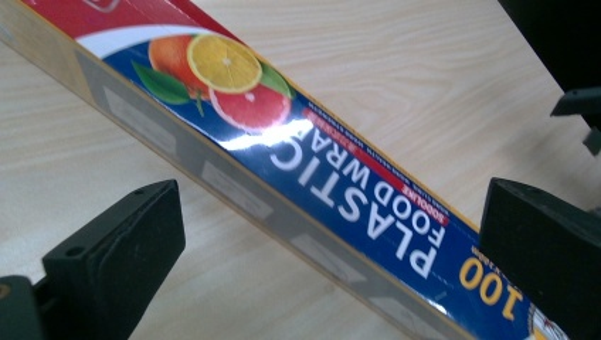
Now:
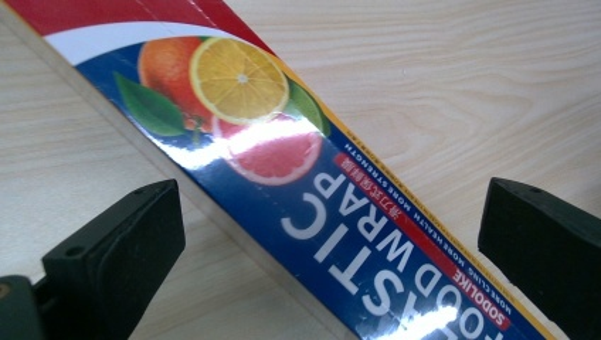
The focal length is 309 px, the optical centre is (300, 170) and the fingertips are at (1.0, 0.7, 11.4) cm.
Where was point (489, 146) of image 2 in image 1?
[424, 118]
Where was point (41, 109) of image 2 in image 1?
[51, 114]
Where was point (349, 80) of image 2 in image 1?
[304, 76]
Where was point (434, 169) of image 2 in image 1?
[382, 139]
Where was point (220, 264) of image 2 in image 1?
[213, 229]
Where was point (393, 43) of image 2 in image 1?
[334, 45]
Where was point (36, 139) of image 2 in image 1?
[51, 137]
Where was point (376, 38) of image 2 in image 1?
[320, 42]
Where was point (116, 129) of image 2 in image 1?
[118, 125]
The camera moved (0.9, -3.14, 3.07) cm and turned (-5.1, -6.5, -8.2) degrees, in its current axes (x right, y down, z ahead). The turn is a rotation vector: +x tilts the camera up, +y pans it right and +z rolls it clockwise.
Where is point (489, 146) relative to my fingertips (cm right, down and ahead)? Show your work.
In image 1: (424, 118)
Lens distortion: small
Without the rotation = (424, 118) rotated by (5.1, 6.5, 8.2) degrees = (478, 108)
Parallax in y = 108 - 146 = -38 px
Pixels from centre = 108 - 170 = -62 px
Depth = (focal length * move down - pixels from centre * move ahead) / parallax = (309 * (-3.14) - (-62) * 3.07) / (-38) = (-970.26 - (-190.34)) / (-38) = -779.92 / (-38) = 20.5 cm
Right of the camera: about 12.7 cm
Down from the camera: about -1.6 cm
From the fingertips = (right, down, depth) - fingertips = (12.7, -1.6, 20.5) - (1.0, 0.7, 11.4) = (11.7, -2.3, 9.1) cm
Between the fingers? no
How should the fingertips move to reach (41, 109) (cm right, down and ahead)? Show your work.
In image 1: (51, 114)
Lens distortion: small
Without the rotation = (51, 114) rotated by (5.1, 6.5, 8.2) degrees = (111, 60)
Parallax in x = 111 - 41 = 70 px
Pixels from centre = 111 - 300 = -189 px
Depth = (focal length * move right - pixels from centre * move ahead) / parallax = (309 * 0.9 - (-189) * 3.07) / 70 = (278.1 - (-580.23)) / 70 = 858.33 / 70 = 12.3 cm
Right of the camera = (x - centre x) * depth / focal length = (41 - 300) * 12.3 / 309 = -10.3 cm
Down from the camera = (y - centre y) * depth / focal length = (109 - 170) * 12.3 / 309 = -2.4 cm
From the fingertips = (right, down, depth) - fingertips = (-10.3, -2.4, 12.3) - (1.0, 0.7, 11.4) = (-11.3, -3.1, 0.9) cm
Between the fingers? no
